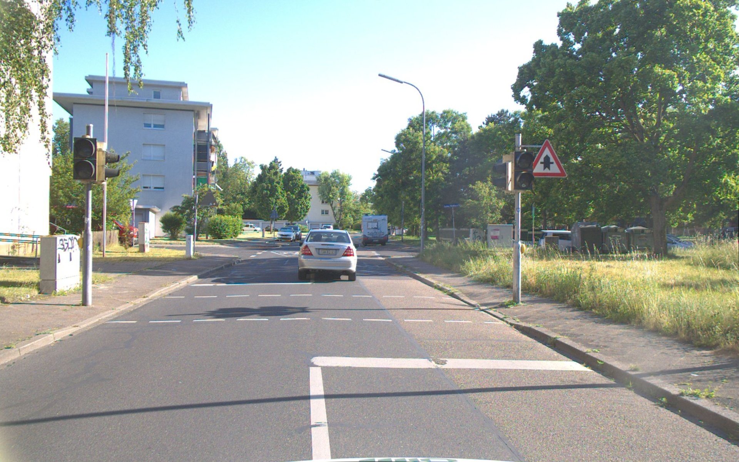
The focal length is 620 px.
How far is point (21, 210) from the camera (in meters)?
25.1

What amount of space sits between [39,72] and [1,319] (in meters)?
5.06

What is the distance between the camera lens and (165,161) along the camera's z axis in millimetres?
58954

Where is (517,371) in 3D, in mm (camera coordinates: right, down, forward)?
(1605, 1560, 7049)

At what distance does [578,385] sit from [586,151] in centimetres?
2543

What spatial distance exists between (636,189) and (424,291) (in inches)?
685

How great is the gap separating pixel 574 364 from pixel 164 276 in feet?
47.3

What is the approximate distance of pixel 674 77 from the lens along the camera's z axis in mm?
23677

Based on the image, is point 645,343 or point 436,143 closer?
point 645,343

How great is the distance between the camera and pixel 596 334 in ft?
29.6

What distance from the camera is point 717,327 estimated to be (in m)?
8.20

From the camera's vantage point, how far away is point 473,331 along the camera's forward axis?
9522 mm

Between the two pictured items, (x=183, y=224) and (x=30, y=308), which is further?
(x=183, y=224)

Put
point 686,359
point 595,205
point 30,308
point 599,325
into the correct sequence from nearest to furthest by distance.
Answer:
point 686,359, point 599,325, point 30,308, point 595,205

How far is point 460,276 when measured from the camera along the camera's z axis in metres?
19.7

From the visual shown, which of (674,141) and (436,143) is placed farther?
(436,143)

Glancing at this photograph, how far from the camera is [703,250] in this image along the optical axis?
2142 cm

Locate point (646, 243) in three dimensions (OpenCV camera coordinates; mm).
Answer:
(12356, 703, 28394)

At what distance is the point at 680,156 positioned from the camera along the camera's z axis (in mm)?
27061

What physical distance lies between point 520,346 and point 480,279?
9.55m

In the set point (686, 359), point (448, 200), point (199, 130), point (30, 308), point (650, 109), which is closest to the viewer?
point (686, 359)

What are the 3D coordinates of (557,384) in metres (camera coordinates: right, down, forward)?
(1.91, 1.57, 6.51)

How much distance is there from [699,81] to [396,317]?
2253cm
